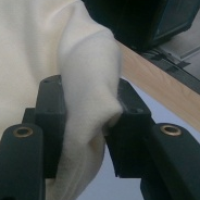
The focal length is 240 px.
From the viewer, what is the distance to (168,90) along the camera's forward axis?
0.438 m

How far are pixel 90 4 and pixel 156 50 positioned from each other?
671 mm

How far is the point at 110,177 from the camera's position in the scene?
27.7cm

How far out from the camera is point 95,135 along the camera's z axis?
3.21 inches

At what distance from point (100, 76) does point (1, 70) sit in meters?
0.083

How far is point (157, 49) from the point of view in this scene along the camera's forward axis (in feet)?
6.006

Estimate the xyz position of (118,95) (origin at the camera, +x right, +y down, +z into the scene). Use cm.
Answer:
(0.6, -0.2, 9.0)

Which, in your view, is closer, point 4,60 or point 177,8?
point 4,60

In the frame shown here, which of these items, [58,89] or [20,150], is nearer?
[20,150]

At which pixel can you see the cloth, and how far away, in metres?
(86,118), 0.079 metres

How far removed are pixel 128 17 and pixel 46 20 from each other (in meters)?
1.384

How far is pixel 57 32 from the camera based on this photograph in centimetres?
14.0

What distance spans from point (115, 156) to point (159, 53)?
1.798 meters

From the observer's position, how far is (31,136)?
6.9 centimetres

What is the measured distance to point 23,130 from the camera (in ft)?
0.238

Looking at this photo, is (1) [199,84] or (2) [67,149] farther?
(1) [199,84]

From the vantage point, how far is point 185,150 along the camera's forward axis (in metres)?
0.069

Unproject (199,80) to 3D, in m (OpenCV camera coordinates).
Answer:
(0.644, -0.132, 1.659)
